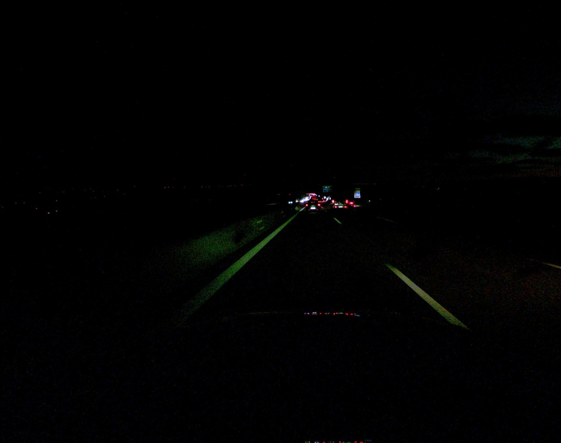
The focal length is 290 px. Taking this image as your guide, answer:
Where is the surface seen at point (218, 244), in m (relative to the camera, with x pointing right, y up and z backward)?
(-1.65, -0.60, -8.22)

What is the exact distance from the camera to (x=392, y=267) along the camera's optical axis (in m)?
6.26

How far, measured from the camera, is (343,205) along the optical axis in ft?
121

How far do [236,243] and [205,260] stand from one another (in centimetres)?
267

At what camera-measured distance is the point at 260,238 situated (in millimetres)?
11883

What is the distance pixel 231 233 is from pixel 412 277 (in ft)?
19.1

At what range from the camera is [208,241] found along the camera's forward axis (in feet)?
25.0

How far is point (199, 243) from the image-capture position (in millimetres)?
6871

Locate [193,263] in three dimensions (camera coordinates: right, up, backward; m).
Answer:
(-1.80, -0.85, -6.41)

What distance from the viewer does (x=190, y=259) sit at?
21.3ft

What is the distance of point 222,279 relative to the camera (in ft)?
19.5

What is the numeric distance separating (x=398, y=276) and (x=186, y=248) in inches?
171

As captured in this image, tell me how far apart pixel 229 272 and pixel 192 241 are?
106 centimetres

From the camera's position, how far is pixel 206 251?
732cm

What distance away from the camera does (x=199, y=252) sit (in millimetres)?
6954

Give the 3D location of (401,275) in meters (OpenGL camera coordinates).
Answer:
(2.39, -1.05, -5.68)
